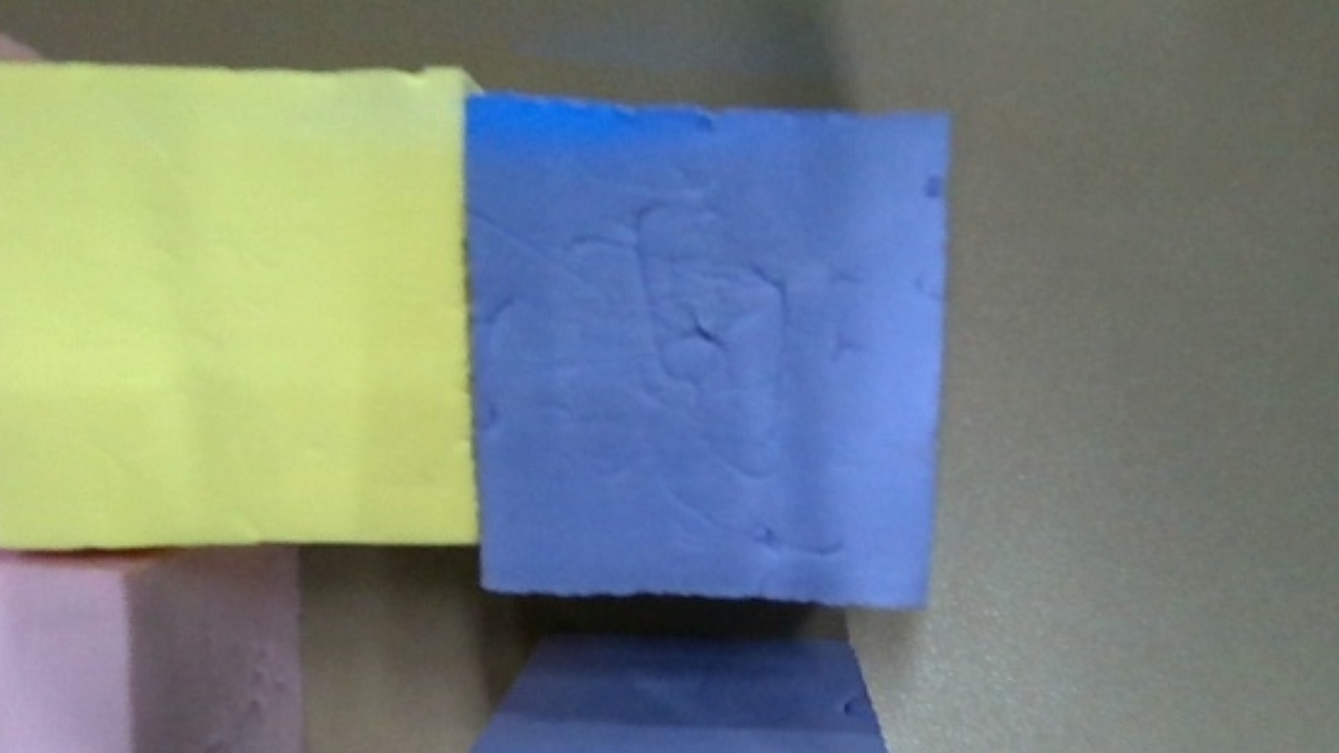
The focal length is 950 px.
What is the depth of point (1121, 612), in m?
0.18
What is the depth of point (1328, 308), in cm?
17.6
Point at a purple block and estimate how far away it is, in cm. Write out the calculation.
Position in the image: (707, 291)
Edges: (690, 593), (709, 116)
Size in pixels = √((709 − 690)² + (593 − 116)²) = 477 px
Real size ≈ 5.9 cm
Distance from the camera = focal length × real size ÷ size in pixels = 950 × 5.9 ÷ 477 = 11.8 cm
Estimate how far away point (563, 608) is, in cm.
18.4
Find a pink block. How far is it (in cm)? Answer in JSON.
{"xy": [135, 703], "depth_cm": 12.6}
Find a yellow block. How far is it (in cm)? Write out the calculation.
Position in the image: (215, 259)
Edges: (215, 68), (222, 541)
Size in pixels = √((222 − 215)² + (541 − 68)²) = 473 px
Real size ≈ 5.7 cm
Distance from the camera = focal length × real size ÷ size in pixels = 950 × 5.7 ÷ 473 = 11.4 cm
